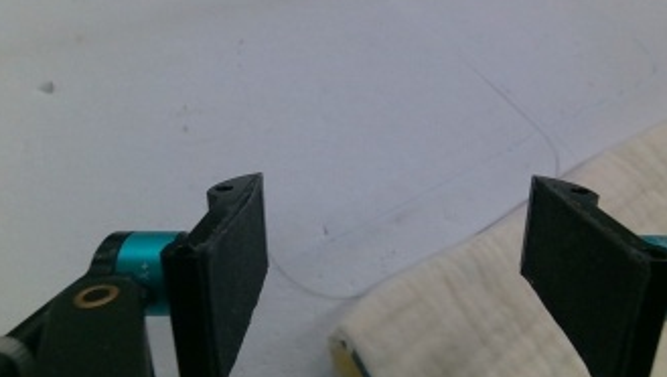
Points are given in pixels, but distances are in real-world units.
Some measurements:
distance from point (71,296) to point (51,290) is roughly 8.2 centimeters
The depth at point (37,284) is 13.2 centimeters.
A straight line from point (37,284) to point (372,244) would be 10.4 centimeters long.
